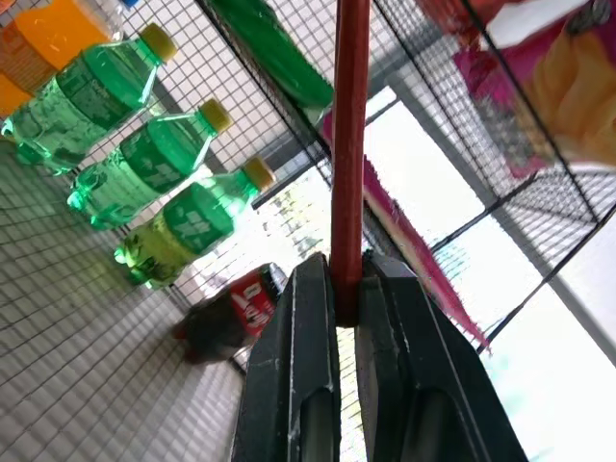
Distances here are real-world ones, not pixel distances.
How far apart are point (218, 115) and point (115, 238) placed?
17.0cm

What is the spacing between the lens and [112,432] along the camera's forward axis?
23.1 centimetres

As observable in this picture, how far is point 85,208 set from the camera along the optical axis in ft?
1.103

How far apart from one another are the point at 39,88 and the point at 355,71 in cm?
32.1

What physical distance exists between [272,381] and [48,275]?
27.5cm

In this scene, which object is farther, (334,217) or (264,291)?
(264,291)

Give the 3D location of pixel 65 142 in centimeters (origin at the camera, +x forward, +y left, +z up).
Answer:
(30.5, 19.3, 7.1)

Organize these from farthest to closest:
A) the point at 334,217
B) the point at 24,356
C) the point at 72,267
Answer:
1. the point at 72,267
2. the point at 24,356
3. the point at 334,217

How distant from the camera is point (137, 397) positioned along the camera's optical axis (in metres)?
0.268

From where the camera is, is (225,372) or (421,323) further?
(225,372)

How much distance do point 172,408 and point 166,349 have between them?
0.198ft

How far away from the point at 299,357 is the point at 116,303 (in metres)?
0.309

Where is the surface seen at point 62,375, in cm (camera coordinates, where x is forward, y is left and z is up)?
(22.6, 14.6, -8.9)

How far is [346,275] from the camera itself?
0.086 meters

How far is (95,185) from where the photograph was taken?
1.075 feet

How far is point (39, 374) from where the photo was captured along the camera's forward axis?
214mm

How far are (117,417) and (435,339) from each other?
0.821 feet

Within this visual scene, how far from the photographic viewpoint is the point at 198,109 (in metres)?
0.341

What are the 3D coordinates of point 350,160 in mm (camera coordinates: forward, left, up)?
(87, -11, 16)

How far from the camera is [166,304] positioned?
393 mm

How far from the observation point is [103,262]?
34.7 centimetres

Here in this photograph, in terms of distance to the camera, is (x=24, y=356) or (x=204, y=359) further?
(x=204, y=359)

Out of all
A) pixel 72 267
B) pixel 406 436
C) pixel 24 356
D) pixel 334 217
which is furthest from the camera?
pixel 72 267
